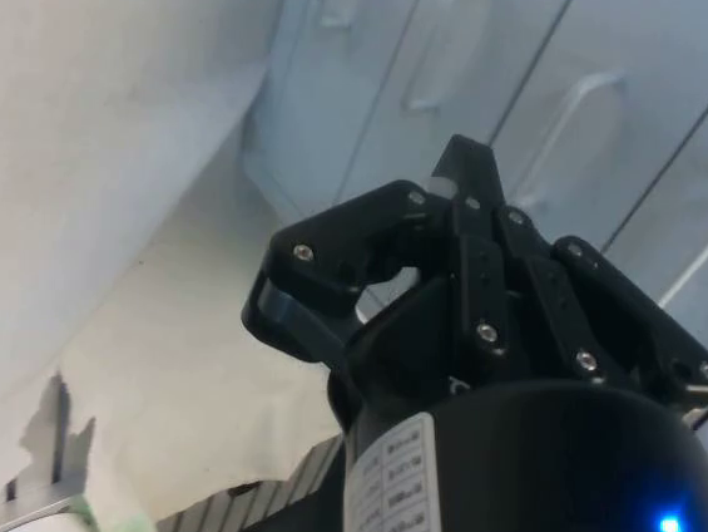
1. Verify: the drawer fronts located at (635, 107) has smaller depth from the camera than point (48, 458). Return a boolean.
true
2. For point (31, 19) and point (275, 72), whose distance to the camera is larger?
point (275, 72)
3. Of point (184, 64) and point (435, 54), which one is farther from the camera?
point (184, 64)
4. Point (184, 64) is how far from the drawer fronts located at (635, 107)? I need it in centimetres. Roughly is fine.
26
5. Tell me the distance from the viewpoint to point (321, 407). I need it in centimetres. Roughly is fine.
93
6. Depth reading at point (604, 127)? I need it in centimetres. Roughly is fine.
32
